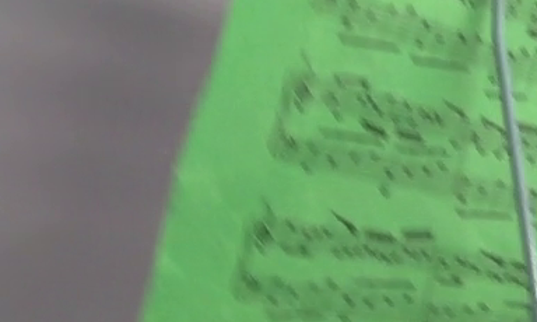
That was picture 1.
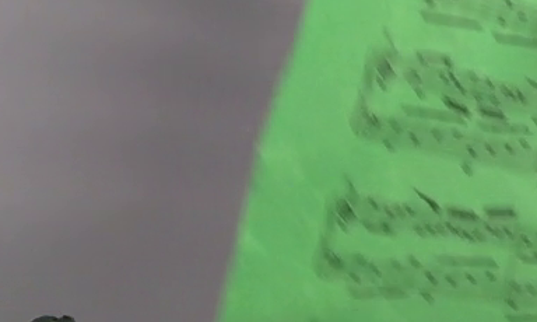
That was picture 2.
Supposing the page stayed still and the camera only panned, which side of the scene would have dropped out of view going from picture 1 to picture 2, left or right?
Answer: right
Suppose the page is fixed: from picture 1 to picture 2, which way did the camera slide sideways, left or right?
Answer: left
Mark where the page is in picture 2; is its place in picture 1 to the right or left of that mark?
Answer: left
